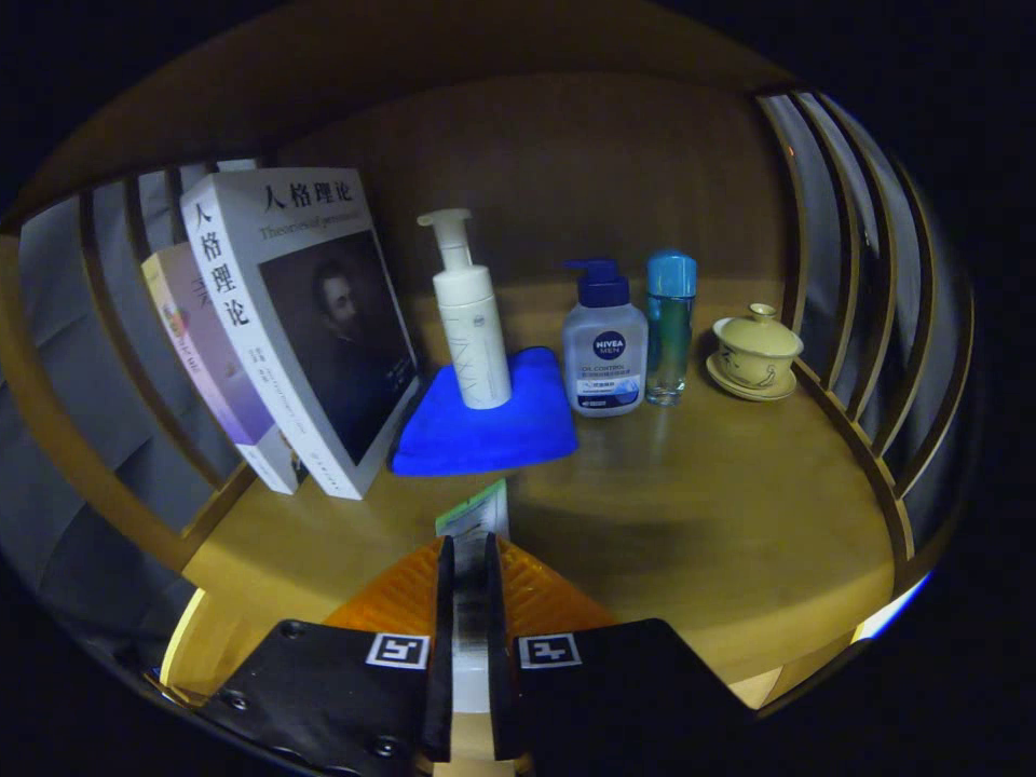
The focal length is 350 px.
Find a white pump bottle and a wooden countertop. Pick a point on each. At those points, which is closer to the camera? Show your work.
White pump bottle: pixel (469, 318), depth ≈ 24.9 cm
Wooden countertop: pixel (716, 507), depth ≈ 17.6 cm
Compare the depths: 17.6 < 24.9
Answer: wooden countertop
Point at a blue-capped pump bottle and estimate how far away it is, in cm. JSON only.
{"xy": [604, 345], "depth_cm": 23.6}
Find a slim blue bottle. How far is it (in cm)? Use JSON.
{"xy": [670, 324], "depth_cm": 22.7}
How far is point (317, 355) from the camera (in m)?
0.208
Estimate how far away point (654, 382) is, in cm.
26.4
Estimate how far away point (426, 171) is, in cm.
26.4
